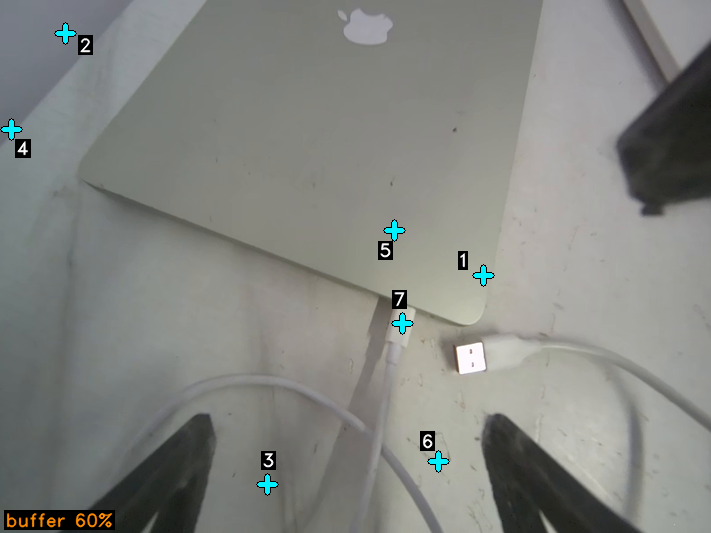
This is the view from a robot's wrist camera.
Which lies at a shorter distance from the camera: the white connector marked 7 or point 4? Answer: the white connector marked 7
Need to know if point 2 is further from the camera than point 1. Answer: yep
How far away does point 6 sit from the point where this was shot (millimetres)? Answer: approx. 128mm
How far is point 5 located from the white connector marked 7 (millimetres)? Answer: approx. 44mm
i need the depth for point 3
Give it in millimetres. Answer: approx. 124mm
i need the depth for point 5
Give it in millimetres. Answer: approx. 152mm
